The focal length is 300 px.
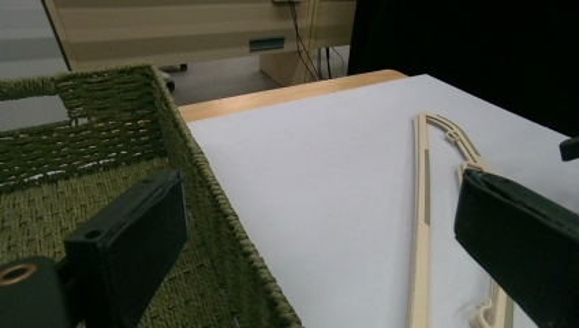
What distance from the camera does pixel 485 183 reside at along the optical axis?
3.24 inches

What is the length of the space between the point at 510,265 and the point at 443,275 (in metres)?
0.23

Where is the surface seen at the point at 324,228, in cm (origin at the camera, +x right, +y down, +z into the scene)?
(3.6, 6.7, 30.8)

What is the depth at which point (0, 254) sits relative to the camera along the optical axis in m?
0.25

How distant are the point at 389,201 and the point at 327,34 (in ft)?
5.20

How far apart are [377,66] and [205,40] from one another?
0.86 meters

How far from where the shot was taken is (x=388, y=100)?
0.57m

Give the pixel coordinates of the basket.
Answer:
[205, 185]

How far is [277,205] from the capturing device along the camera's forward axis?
1.084 feet

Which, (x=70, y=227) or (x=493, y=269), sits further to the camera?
(x=70, y=227)

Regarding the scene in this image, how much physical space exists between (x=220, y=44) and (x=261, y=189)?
130.1 cm

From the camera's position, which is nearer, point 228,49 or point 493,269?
point 493,269

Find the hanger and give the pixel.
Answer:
[422, 205]

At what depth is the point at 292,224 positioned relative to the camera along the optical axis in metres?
0.31

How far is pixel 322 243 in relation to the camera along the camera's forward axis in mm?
293

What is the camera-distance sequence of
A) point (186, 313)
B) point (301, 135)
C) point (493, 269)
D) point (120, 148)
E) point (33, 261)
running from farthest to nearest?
1. point (301, 135)
2. point (120, 148)
3. point (186, 313)
4. point (493, 269)
5. point (33, 261)

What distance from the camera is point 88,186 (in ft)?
1.06

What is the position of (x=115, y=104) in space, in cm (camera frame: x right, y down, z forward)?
(-19.1, -6.5, 32.2)

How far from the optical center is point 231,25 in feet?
4.67
